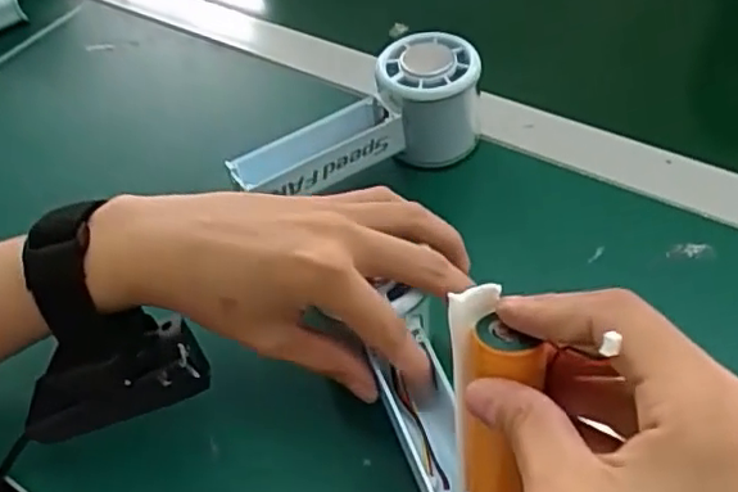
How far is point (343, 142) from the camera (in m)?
0.41
